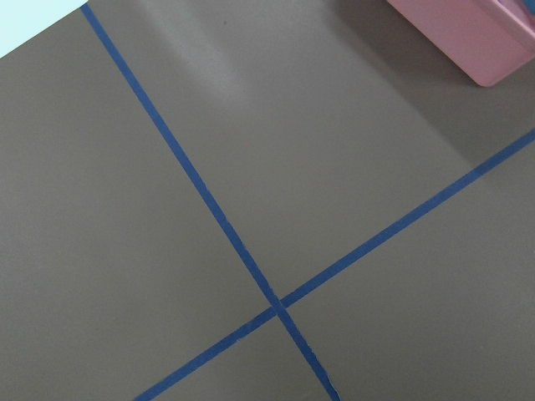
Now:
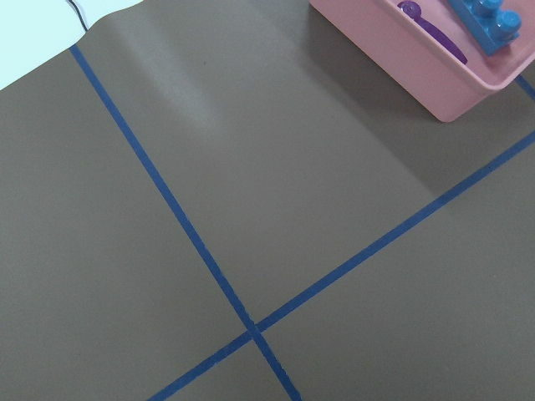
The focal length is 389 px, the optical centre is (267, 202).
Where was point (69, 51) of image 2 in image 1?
[80, 10]
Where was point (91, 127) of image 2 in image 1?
[105, 92]
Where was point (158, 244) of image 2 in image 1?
[177, 216]
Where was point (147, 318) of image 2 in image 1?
[167, 292]
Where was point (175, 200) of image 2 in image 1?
[194, 169]
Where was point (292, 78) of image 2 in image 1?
[319, 39]
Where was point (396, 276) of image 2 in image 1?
[429, 251]
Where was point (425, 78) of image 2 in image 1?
[467, 37]
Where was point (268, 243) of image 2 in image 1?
[294, 215]
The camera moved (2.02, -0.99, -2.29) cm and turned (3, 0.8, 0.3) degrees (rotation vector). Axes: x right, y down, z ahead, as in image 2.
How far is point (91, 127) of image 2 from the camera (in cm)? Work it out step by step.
In image 1: (105, 92)
Lens distortion: small
Corrected for the turn = (105, 92) rotated by (-3, -0.8, -0.3) degrees = (100, 114)
Shift in y = 114 - 127 = -13 px
Pixels from centre = 114 - 202 = -88 px
Depth = (focal length * move down - pixels from centre * move ahead) / shift = (389 * (-0.99) - (-88) * (-2.29)) / (-13) = (-385.11 - 201.52) / (-13) = -586.63 / (-13) = 45.1 cm
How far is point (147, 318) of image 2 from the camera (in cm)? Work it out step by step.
In image 1: (167, 292)
Lens distortion: small
Corrected for the turn = (167, 292) rotated by (-3, -0.8, -0.3) degrees = (160, 315)
Shift in x = 160 - 147 = 13 px
Pixels from centre = 160 - 267 = -107 px
Depth = (focal length * move right - pixels from centre * move ahead) / shift = (389 * 2.02 - (-107) * (-2.29)) / 13 = (785.78 - 245.03) / 13 = 540.75 / 13 = 41.6 cm
